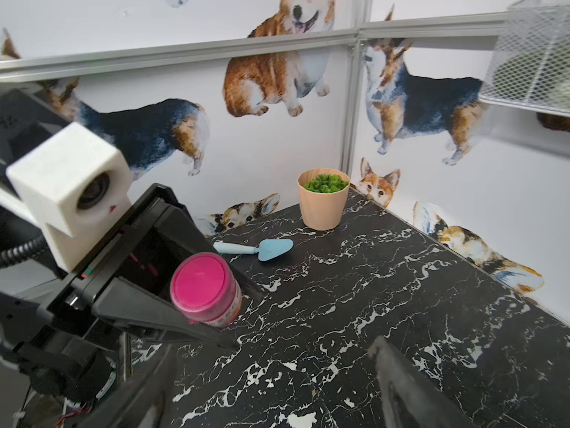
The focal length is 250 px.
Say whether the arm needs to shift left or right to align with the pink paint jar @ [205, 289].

left

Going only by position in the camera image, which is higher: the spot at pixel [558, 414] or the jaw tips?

the jaw tips

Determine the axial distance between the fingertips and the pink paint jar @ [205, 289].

30 mm

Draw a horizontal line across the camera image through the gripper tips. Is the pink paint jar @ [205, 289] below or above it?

above

